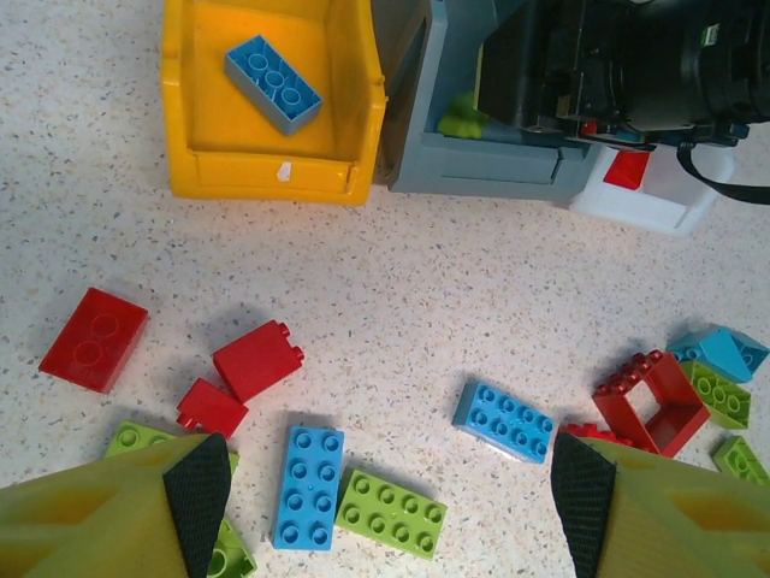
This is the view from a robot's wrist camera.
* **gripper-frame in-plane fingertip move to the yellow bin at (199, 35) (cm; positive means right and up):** (-13.9, 8.3)
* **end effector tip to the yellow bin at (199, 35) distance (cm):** 34.6
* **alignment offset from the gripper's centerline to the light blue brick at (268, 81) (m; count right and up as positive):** (-0.086, 0.054)
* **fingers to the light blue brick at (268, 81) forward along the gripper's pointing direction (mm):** 281
